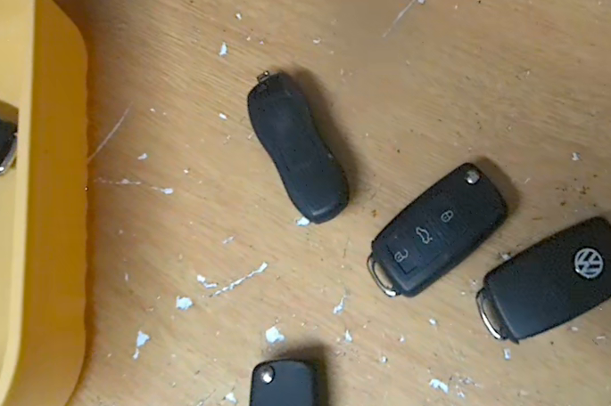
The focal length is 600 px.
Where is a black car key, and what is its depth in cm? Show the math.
Pixel: (456, 214)
Opposite edges: (376, 281), (493, 183)
Span in the image = sqrt((493 - 376)^2 + (281 - 183)^2) = 153 px
Physical span: about 7.0 cm
Depth = focal length * physical span / span in the image = 600 * 7.0 / 153 = 27.5 cm
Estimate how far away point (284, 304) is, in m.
0.29
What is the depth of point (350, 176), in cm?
30.8
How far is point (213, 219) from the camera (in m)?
0.31
